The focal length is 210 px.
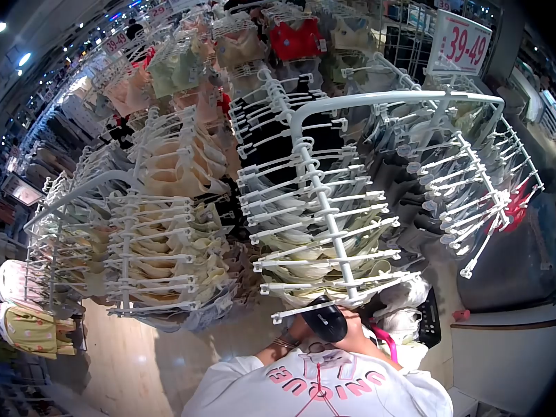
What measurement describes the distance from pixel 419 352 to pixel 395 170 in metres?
0.911

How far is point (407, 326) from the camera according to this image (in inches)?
33.89

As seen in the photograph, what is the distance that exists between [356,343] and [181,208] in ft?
1.590

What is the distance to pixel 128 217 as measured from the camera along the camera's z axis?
0.384 meters

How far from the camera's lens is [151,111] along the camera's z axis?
0.546 m

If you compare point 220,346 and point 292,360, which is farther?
point 220,346

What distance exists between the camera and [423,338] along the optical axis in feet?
2.909

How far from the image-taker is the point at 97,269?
1.598 ft

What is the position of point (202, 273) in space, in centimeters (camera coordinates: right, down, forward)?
(-18.5, 16.1, 48.8)

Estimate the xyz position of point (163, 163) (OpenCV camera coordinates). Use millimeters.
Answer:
(-414, -167, 690)

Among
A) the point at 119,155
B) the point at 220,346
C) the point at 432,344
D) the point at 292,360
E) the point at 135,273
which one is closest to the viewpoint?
the point at 292,360

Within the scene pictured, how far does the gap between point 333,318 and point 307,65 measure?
1.512m

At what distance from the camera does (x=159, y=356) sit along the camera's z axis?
127.8 centimetres

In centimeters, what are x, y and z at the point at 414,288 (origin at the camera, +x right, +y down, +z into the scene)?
(68.3, 38.6, 85.1)

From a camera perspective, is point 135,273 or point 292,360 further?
point 135,273

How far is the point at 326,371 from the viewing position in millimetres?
284

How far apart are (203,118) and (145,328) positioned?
1.805 meters

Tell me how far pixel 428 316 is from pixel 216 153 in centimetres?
137.5

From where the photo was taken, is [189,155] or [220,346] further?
[220,346]

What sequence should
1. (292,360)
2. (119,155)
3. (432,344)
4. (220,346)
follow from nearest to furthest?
(292,360)
(119,155)
(432,344)
(220,346)

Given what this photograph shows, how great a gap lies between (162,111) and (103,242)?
1.228 metres

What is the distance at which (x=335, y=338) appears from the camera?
0.346m

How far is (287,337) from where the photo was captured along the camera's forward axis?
456 mm
